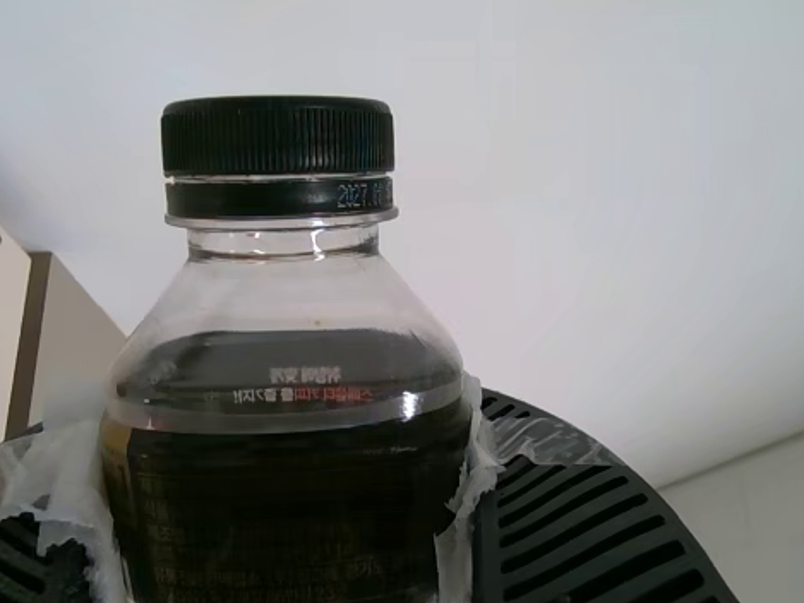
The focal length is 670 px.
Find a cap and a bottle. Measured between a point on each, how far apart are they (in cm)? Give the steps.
Cap: pixel (264, 156), depth: about 9.3 cm
Bottle: pixel (287, 422), depth: about 8.9 cm
Difference in the image plane: about 3.7 cm
Depth difference = 9.3 - 8.9 = 0.4 cm
Distance = sqrt(difference in the image plane^2 + depth difference^2) = sqrt(3.7^2 + 0.4^2) = 3.7 cm
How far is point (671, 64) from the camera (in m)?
0.534
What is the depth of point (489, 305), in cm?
82.6
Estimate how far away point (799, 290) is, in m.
0.812
